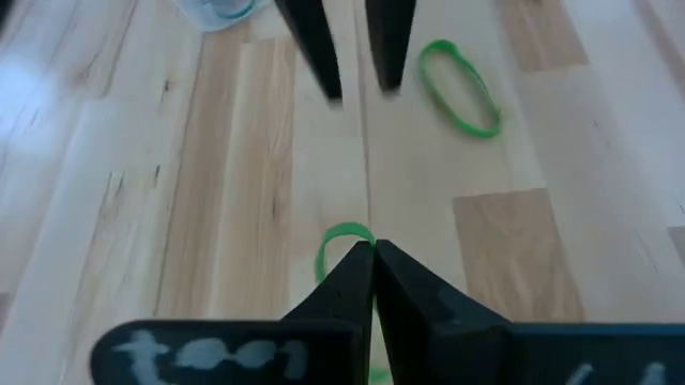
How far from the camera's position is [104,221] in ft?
0.718

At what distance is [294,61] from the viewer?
244 millimetres

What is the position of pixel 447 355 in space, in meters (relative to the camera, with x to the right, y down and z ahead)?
(0.016, 0.024, 0.053)

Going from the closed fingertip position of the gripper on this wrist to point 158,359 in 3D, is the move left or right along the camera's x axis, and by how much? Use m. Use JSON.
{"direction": "left", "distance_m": 0.029}

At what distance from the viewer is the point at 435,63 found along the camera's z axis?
0.219 meters

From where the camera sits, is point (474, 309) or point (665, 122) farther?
point (665, 122)

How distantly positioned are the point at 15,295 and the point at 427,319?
26.4 cm

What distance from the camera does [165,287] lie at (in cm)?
19.2

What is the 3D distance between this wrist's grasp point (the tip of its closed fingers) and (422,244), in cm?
7.0

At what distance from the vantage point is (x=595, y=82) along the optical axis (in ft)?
0.627

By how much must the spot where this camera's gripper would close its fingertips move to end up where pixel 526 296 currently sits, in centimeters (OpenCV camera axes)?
(7.1, 2.6, 4.5)

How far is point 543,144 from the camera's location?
0.597 ft

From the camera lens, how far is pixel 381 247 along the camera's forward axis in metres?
0.099

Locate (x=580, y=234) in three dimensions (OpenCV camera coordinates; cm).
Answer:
(11.0, 1.8, 16.0)

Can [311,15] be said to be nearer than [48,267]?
Yes

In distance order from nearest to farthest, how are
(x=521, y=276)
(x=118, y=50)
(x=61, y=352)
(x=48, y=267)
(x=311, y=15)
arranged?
(x=311, y=15), (x=521, y=276), (x=61, y=352), (x=48, y=267), (x=118, y=50)

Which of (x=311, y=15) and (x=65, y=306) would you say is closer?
(x=311, y=15)

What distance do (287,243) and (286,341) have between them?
0.156 meters

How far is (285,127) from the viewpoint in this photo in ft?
0.726

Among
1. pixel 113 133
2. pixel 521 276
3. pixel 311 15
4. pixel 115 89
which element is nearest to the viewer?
pixel 311 15

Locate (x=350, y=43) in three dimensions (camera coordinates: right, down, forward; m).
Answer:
(0.004, -0.107, 0.241)

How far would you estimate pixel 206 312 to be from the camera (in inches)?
7.11

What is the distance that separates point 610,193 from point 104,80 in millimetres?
354

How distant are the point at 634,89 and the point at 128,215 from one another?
11.89 inches

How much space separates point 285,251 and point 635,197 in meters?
0.174

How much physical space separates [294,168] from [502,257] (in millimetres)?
122

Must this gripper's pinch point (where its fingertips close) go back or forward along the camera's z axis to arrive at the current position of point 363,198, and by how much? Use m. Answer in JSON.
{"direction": "forward", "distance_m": 0.081}
